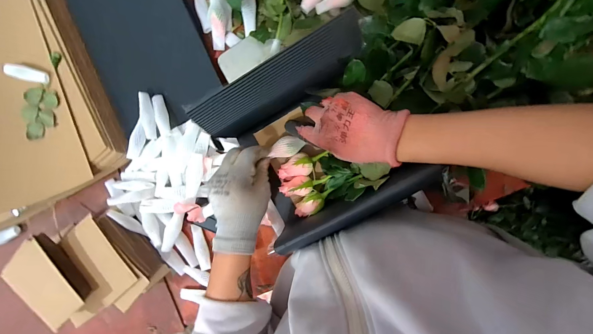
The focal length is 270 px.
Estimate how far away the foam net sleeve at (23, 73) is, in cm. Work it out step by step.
Edges: (2, 67), (49, 79)
Physical size ≈ 9.1 cm
Size in pixels = √((49 − 2)² + (79 − 67)²) = 49 px
Distance from the camera = focal length × physical size / size in pixels = 270 × 9.1 / 49 = 50.1 cm
